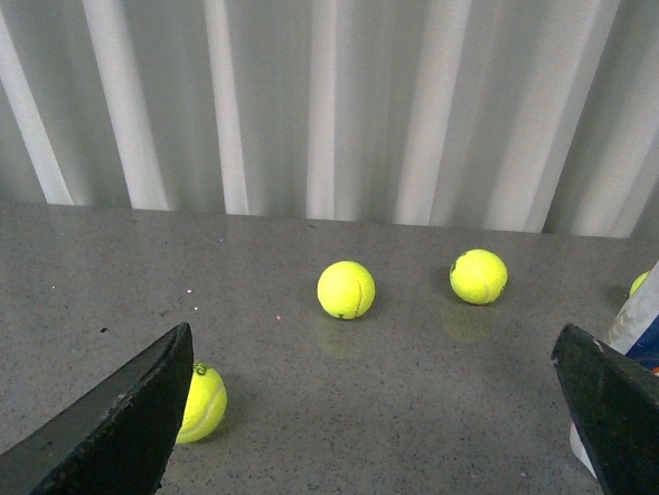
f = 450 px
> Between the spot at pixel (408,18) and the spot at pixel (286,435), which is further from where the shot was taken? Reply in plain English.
Probably the spot at pixel (408,18).
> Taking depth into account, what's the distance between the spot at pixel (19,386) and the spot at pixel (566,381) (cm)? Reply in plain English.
~49.7cm
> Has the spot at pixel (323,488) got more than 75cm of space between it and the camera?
No.
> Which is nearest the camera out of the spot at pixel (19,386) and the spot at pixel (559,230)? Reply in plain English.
The spot at pixel (19,386) sits closer.
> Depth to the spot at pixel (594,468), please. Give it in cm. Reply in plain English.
Estimated at 8.8cm.
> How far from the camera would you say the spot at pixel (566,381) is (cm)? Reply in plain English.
Somewhere near 9.6cm.
